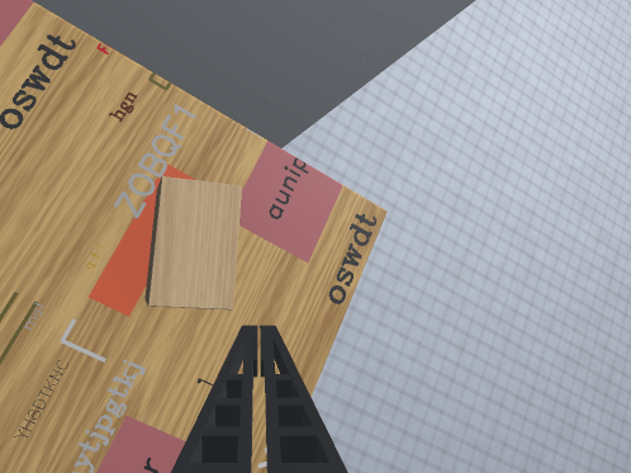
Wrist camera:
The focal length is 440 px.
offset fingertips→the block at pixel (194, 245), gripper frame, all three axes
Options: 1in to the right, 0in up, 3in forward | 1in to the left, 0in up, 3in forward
1in to the left, 0in up, 3in forward

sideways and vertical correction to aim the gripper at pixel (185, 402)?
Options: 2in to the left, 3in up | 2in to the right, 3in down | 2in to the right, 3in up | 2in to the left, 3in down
2in to the left, 3in down

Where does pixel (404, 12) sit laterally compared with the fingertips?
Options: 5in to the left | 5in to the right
5in to the right

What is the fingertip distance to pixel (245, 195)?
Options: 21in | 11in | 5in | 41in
5in

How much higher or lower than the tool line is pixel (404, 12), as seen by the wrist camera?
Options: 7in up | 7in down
7in up

